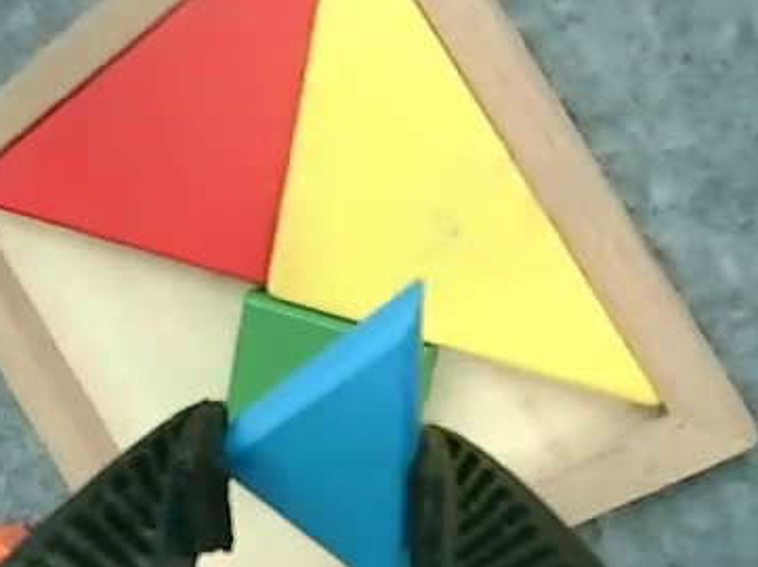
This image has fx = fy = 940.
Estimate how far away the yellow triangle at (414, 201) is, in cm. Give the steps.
Actual size ≈ 4.8 cm
Edge pixels: (269, 292), (503, 147)
Size in the image = sqrt((503 - 269)^2 + (292 - 147)^2) = 275 px
Depth = focal length * actual size / size in the image = 940 * 4.8 / 275 = 16.4 cm
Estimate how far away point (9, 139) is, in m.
0.183
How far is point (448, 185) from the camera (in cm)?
15.2
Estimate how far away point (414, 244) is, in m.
0.156
